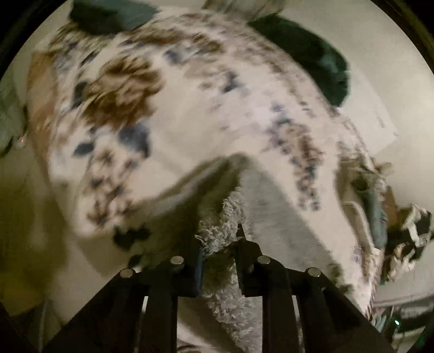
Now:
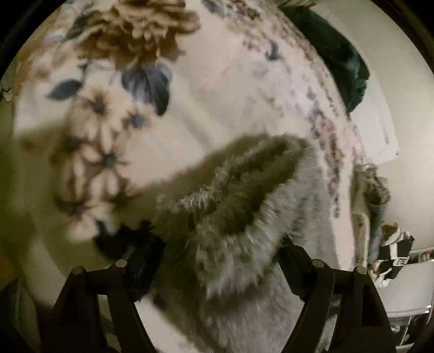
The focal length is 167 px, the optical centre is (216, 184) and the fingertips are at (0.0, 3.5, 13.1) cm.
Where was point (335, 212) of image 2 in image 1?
[314, 206]
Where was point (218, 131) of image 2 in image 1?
[186, 163]
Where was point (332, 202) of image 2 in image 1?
[307, 198]
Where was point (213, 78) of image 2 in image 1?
[178, 124]
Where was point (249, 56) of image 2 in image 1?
[204, 96]
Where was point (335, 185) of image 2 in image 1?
[309, 182]
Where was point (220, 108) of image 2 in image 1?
[186, 146]
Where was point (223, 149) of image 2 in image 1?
[190, 172]
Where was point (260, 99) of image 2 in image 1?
[214, 130]
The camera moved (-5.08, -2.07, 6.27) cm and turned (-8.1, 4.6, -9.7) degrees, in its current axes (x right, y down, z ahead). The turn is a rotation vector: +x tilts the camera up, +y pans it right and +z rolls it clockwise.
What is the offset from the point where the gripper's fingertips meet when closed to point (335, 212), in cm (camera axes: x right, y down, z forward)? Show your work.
Same point in image 1: (314, 206)
Lens distortion: too large to triangulate
Depth by eye ≈ 24.8 cm
Right of the camera ≈ 22.0 cm
Down from the camera ≈ 5.1 cm
Offset = (right, down, depth) - fingertips = (22.0, 5.1, 24.8) - (0.0, 3.5, 13.1) = (22.0, 1.6, 11.7) cm
Is that point where the fingertips would close? no
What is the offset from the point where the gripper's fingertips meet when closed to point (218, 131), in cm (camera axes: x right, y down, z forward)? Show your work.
Same point in image 1: (186, 163)
Lens distortion: small
With the camera's turn undone = (186, 163) rotated by (8.1, -4.6, 9.7) degrees = (177, 132)
Parallax in x = 177 - 218 = -41 px
Pixels from centre = 177 - 216 = -39 px
Depth = (focal length · move right - pixels from centre · move ahead) / parallax = (167 · (-5.08) - (-39) · 6.27) / (-41) = (-848.36 - (-244.53)) / (-41) = -603.83 / (-41) = 14.7 cm
Right of the camera ≈ 0.1 cm
Down from the camera ≈ -4.9 cm
Offset = (right, down, depth) - fingertips = (0.1, -4.9, 14.7) - (0.0, 3.5, 13.1) = (0.1, -8.4, 1.6) cm
Is that point where the fingertips would close? no
